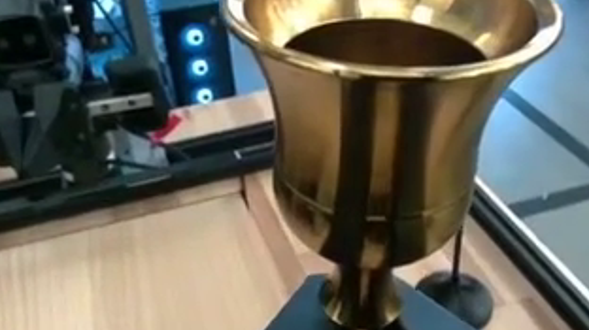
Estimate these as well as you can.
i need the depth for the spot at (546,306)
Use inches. 20.3in.
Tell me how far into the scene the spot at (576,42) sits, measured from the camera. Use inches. 112.9in.
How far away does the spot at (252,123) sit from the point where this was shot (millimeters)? 789mm.
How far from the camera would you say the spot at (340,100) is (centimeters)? 6.6cm.
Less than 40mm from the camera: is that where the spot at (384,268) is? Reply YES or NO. NO.
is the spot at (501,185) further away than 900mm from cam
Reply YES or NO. YES.
